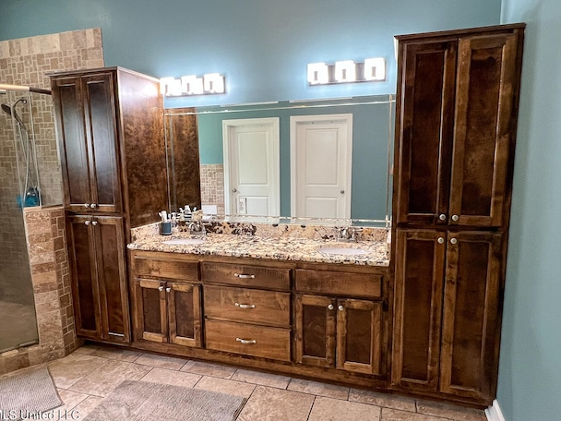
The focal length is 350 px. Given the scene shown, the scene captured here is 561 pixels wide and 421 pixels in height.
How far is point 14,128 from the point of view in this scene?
2.73m

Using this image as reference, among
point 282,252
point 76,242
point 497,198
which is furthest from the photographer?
point 76,242

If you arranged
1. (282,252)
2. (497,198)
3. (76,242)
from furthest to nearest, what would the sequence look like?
(76,242)
(282,252)
(497,198)

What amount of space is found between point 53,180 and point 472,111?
2.87m

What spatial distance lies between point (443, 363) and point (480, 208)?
34.9 inches

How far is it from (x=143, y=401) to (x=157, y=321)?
54cm

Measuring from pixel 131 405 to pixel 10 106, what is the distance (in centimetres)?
231

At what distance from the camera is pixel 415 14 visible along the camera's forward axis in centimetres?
228

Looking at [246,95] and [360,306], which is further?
[246,95]

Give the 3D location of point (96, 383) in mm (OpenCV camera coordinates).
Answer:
(-1215, 1143, 2335)

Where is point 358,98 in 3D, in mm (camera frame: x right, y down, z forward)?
(531, -763, 2400)

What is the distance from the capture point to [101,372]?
2.46m

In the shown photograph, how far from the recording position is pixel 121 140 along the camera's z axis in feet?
8.05

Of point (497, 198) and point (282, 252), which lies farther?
point (282, 252)

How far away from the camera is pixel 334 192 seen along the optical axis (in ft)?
8.25

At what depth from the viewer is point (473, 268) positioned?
6.13 ft

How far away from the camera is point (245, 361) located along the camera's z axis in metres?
2.35

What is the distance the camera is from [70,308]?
2730mm

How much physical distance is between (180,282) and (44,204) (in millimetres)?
1216

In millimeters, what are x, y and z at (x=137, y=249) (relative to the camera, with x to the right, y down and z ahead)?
(-1006, 277, 2502)

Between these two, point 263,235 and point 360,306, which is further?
point 263,235

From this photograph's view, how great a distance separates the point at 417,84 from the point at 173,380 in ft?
7.69

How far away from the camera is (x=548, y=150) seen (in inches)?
55.4
